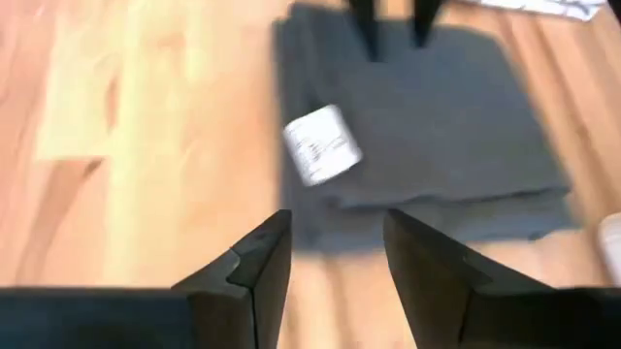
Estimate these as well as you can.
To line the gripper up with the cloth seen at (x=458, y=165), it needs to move 12 cm right.
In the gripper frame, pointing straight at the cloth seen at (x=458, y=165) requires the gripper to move down.
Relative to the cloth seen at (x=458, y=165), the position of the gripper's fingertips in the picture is lower.
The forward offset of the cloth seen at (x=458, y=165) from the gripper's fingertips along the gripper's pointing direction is 17 cm.
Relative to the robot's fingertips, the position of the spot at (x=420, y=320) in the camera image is lower.
